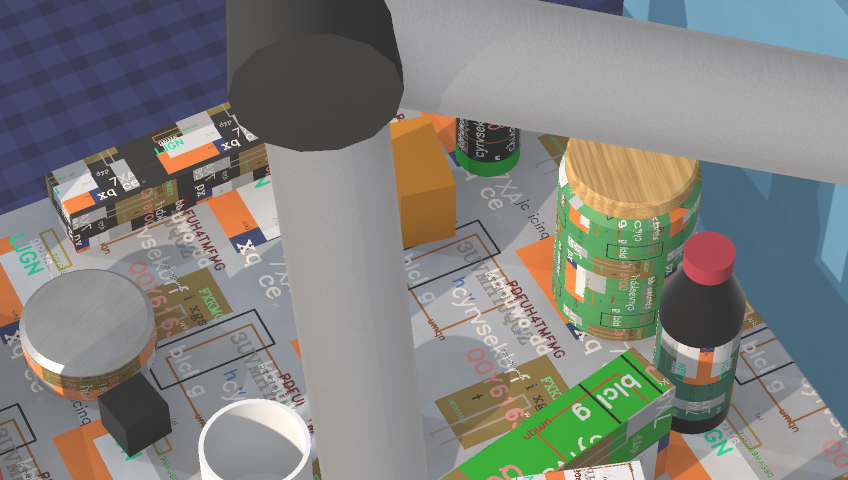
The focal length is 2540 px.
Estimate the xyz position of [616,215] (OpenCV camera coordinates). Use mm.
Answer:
(116, -15, 1532)

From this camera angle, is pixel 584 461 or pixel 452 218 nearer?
pixel 584 461

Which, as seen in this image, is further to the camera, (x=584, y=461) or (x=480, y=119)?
(x=584, y=461)

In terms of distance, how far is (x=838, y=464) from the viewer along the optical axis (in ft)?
5.154

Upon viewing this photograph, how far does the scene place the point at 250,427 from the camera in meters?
1.524

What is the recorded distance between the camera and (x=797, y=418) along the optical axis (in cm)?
159.3

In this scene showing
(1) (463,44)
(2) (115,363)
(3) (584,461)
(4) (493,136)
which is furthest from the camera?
(4) (493,136)

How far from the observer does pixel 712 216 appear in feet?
6.121

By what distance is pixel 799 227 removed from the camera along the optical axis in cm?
173.7

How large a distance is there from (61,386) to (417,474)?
57.3 cm

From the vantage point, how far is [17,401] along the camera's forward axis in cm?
160.1

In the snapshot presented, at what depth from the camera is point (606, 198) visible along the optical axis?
1527mm

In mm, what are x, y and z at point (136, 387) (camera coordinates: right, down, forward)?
(-178, 91, 1569)

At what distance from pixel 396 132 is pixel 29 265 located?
0.842 feet

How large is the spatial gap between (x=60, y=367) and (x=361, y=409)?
23.91 inches

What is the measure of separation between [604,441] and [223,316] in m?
0.296

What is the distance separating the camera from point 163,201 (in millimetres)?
1681
